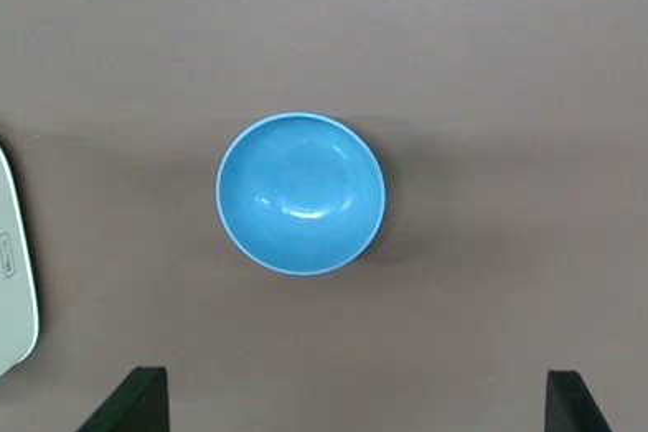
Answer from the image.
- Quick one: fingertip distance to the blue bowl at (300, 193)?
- 0.404 m
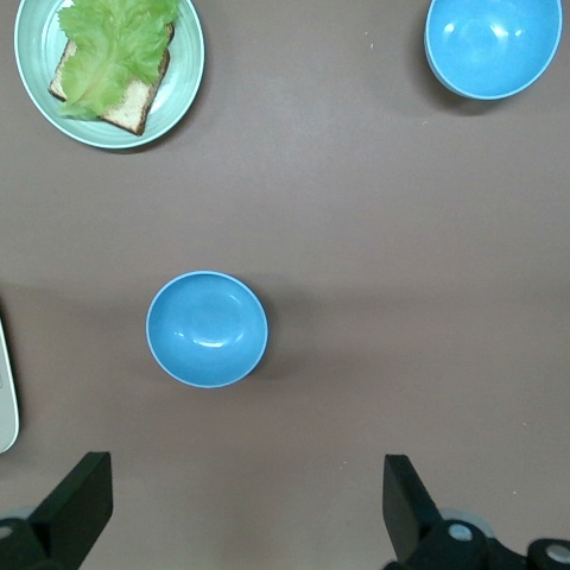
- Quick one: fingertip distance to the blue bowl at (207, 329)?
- 0.405 m
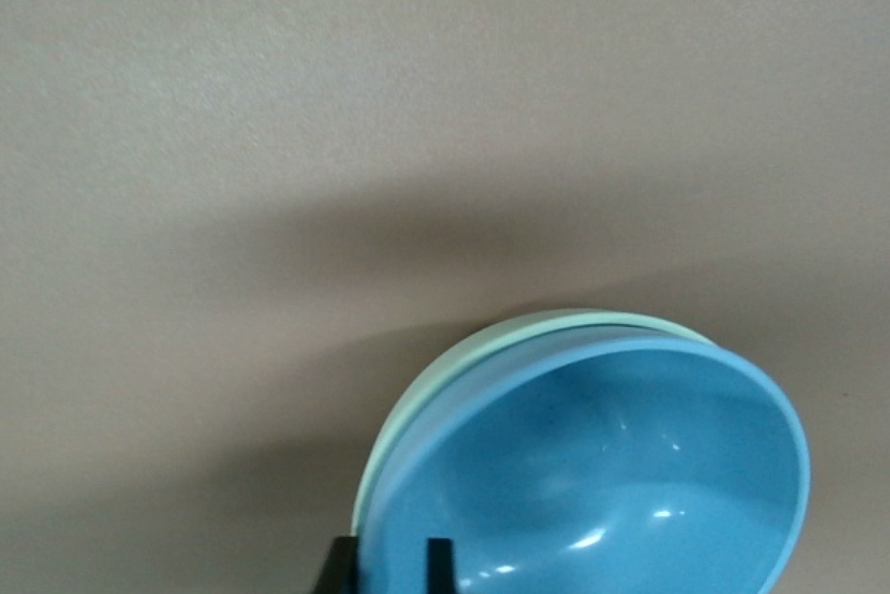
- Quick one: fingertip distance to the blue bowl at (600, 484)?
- 0.094 m
